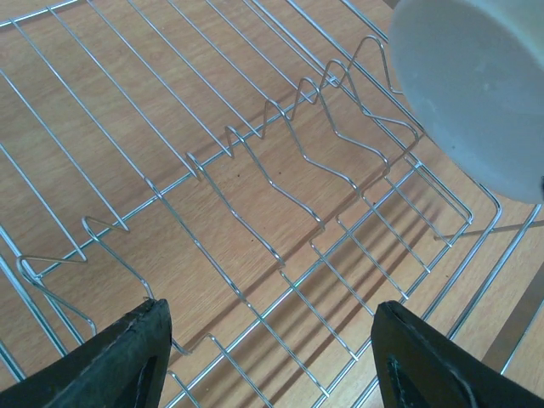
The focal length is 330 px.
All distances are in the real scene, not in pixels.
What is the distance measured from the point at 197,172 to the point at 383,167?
0.559 feet

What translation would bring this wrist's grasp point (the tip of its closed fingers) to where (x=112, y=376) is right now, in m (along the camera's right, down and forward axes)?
(-0.033, 0.002, -0.028)

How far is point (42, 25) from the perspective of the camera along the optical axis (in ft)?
0.96

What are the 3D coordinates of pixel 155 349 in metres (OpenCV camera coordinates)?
(-0.030, 0.040, 0.089)

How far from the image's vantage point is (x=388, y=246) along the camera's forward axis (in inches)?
11.06

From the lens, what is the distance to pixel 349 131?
0.32 m

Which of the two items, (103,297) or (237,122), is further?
(237,122)

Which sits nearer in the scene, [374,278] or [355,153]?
[374,278]

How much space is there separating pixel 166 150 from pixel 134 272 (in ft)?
0.33

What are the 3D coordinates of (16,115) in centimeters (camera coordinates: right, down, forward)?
(-19.9, -6.8, 25.9)

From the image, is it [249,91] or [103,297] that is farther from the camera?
[249,91]

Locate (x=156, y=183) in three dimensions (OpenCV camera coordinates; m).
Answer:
(-0.088, -0.014, 0.262)

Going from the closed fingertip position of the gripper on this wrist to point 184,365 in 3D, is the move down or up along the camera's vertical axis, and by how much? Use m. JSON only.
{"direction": "down", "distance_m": 0.075}

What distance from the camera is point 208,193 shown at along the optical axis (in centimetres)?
26.7

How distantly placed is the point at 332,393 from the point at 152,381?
0.600ft

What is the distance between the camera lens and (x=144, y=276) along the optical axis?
23.5 cm

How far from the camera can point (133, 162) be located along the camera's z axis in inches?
10.32

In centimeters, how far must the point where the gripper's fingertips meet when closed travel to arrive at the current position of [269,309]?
15.0

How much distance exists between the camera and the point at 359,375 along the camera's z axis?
239 mm

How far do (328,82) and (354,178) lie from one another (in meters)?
0.10

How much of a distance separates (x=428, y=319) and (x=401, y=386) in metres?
0.21

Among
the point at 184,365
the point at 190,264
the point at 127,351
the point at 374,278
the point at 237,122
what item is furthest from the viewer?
the point at 237,122

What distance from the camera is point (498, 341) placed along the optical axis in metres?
0.27

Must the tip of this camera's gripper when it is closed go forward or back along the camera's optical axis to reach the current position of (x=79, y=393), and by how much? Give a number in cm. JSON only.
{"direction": "back", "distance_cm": 3.8}

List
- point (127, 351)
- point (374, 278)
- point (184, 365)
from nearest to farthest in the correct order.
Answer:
point (127, 351) < point (184, 365) < point (374, 278)

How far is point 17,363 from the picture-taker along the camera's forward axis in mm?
202

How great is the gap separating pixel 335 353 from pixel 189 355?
104mm
